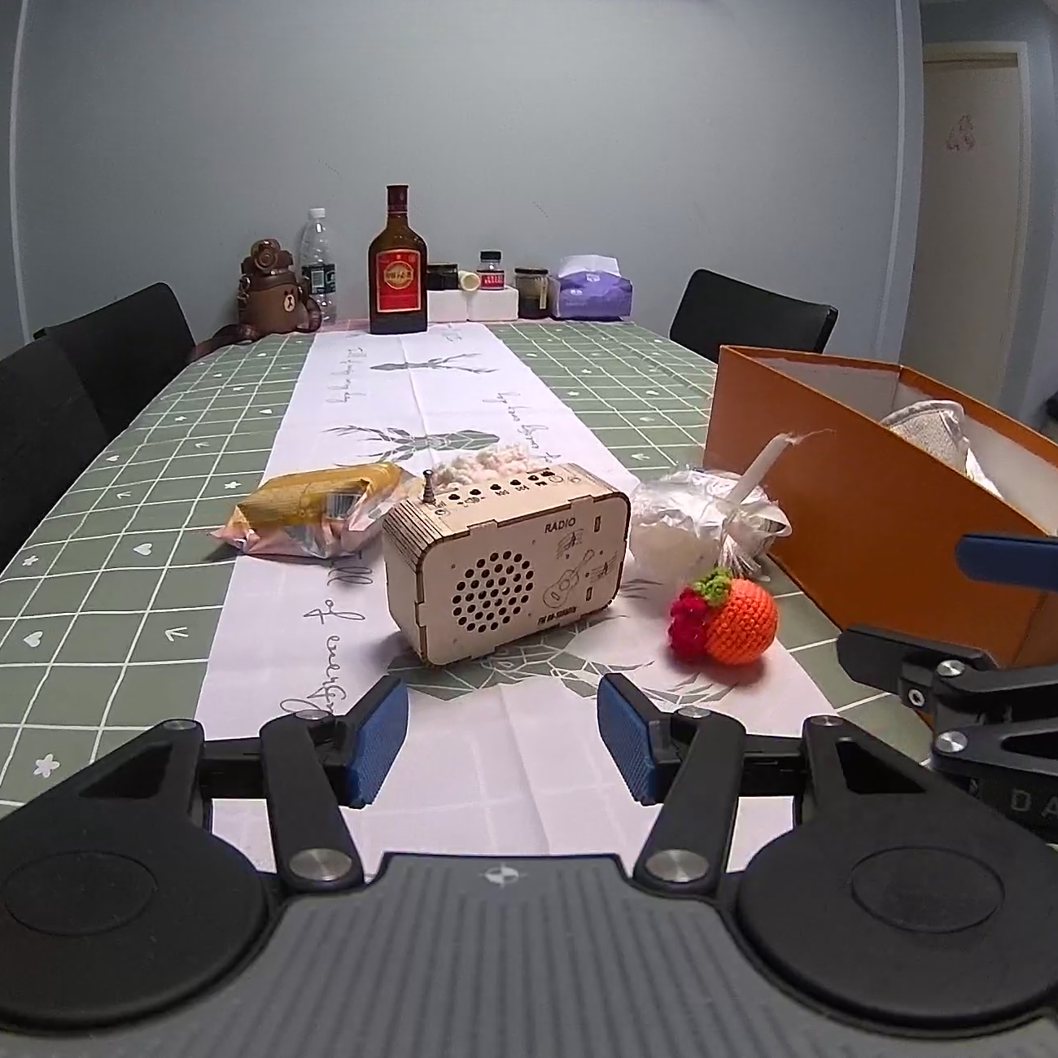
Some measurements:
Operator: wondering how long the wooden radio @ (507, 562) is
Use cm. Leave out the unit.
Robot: 12.3
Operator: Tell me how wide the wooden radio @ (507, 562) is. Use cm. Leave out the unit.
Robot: 7.8
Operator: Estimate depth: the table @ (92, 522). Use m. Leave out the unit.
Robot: 0.398
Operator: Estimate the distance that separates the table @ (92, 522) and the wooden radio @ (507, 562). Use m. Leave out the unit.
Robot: 0.348
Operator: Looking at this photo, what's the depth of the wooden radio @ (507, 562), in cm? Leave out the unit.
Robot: 27.1
